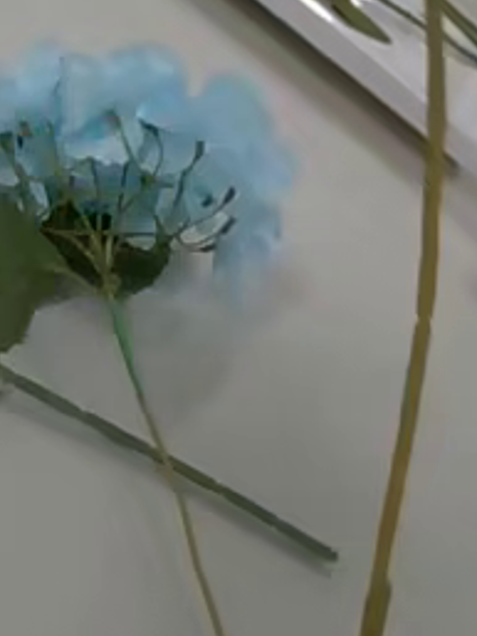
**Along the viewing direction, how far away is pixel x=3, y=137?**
It's about 41.2 centimeters away.

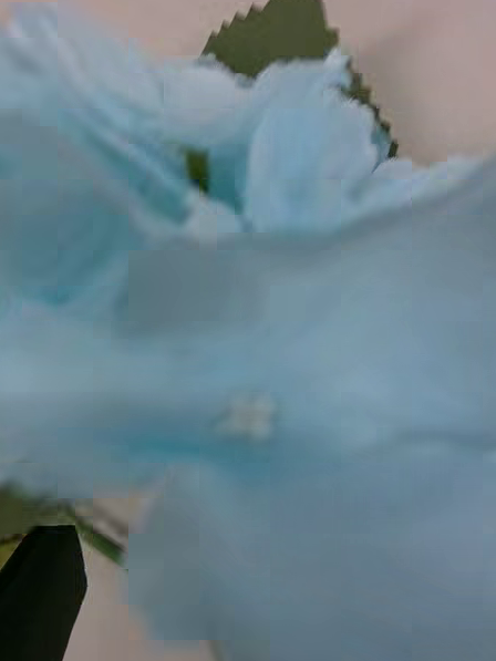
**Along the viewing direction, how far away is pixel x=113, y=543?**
It's about 15.8 centimeters away.

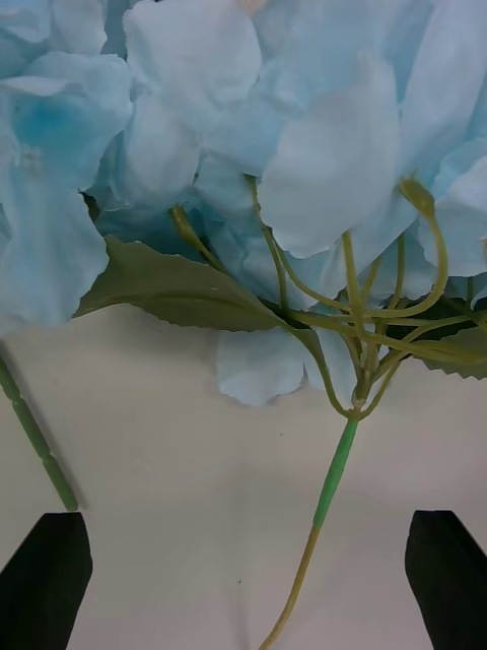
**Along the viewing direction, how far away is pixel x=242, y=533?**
It's about 19.7 centimeters away.

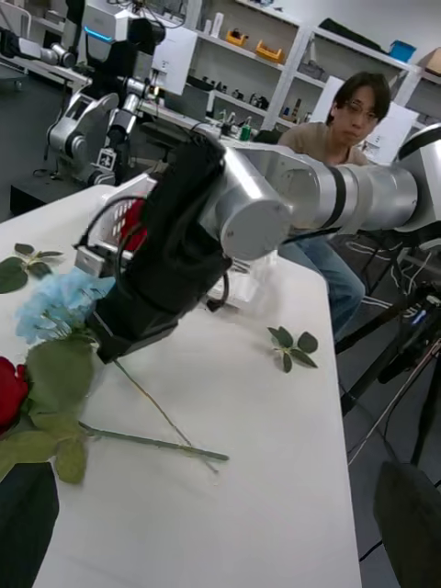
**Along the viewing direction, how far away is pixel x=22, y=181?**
It's about 224.6 centimeters away.

